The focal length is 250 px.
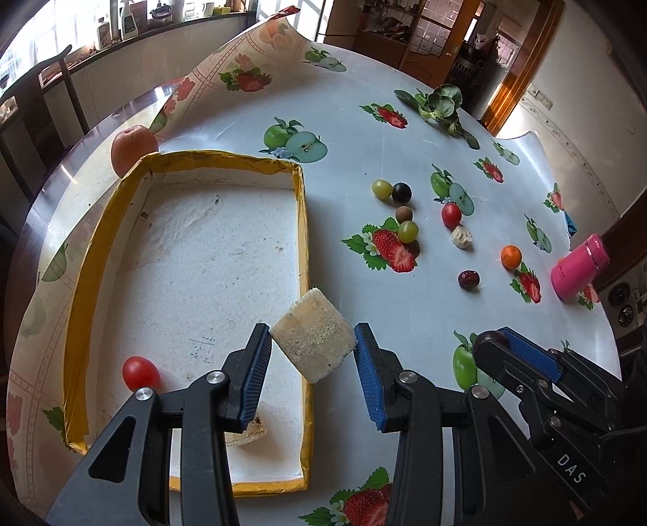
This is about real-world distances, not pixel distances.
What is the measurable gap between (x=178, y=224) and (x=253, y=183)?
3.80 inches

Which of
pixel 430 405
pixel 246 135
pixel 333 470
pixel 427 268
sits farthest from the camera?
pixel 246 135

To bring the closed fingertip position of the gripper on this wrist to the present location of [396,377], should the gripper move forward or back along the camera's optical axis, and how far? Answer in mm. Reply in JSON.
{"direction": "back", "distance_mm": 52}

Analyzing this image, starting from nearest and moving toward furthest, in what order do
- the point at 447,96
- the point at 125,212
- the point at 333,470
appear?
the point at 333,470 → the point at 125,212 → the point at 447,96

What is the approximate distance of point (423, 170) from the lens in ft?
1.120

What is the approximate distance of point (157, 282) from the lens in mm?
199

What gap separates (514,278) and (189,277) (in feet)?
1.384

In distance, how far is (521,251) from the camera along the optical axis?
318 millimetres

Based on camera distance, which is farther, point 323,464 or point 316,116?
point 316,116

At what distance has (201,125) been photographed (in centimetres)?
31.0

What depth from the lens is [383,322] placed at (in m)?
0.223

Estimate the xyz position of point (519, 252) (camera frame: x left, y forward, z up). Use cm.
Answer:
(-30.4, 27.0, 1.9)

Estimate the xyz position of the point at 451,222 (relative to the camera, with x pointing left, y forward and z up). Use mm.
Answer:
(-190, 296, 58)

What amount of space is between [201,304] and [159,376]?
73 millimetres

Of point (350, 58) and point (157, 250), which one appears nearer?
point (157, 250)

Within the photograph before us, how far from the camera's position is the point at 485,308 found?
24.8 cm

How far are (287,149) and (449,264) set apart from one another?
25.9 cm

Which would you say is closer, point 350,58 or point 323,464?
point 323,464

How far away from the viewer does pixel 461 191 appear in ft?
1.136

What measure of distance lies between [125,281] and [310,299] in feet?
0.639

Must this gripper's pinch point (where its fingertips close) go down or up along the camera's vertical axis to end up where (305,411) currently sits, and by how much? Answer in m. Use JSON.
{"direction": "down", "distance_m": 0.061}

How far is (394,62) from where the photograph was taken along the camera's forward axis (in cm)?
146.3

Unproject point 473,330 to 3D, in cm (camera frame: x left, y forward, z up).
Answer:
(-18.1, 23.0, -7.3)

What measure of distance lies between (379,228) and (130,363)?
0.281m

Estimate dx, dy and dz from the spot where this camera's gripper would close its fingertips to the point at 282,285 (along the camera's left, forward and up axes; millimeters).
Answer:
(26, 90, 17)

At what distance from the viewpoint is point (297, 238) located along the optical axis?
24.7 centimetres

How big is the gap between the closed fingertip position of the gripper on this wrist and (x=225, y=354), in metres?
0.094
